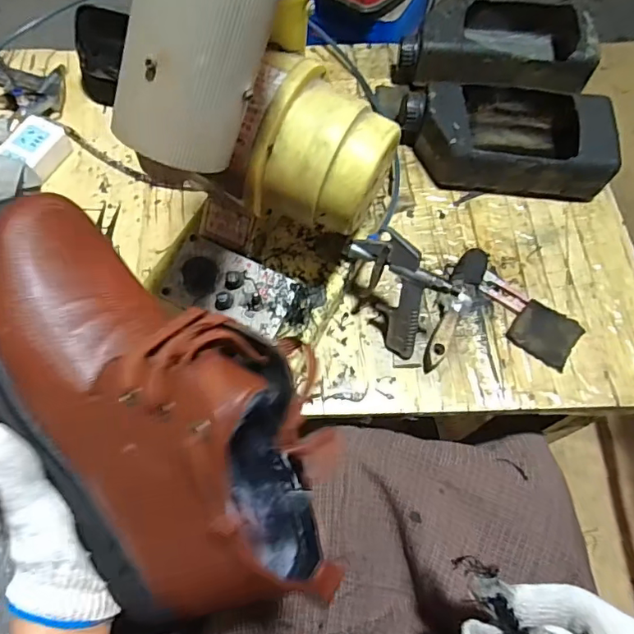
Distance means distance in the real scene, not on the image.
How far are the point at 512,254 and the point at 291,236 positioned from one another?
9.96 inches

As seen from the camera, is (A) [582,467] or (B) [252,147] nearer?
(B) [252,147]

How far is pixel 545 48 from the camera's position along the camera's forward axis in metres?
0.691

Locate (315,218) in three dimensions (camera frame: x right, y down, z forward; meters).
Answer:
(-0.002, -0.077, 0.398)

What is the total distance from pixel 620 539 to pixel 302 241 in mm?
878

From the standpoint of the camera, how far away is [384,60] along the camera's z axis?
2.259 ft

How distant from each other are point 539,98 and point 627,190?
89.5 cm

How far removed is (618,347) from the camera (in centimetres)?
54.0

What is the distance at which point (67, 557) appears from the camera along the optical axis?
0.910 ft

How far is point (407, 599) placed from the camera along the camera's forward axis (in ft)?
1.484

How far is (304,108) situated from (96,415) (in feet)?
0.816

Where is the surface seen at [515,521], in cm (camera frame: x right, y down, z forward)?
(17.0, 17.7, 45.4)

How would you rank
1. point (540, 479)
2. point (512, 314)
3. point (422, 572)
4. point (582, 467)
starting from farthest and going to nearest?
1. point (582, 467)
2. point (512, 314)
3. point (540, 479)
4. point (422, 572)

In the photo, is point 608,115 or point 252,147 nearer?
point 252,147

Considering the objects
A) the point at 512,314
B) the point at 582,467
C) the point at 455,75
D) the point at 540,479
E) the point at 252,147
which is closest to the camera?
the point at 252,147

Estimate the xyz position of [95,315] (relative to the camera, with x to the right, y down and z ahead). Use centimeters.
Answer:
(-12.4, -0.1, 27.3)

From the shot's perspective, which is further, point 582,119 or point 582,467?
point 582,467

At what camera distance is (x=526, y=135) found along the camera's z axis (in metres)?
0.641

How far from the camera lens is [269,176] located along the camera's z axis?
0.375m

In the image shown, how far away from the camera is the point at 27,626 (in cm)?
27.7

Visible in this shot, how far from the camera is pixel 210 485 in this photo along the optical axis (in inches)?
8.68

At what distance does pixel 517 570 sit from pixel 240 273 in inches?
13.57

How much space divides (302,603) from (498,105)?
578 millimetres
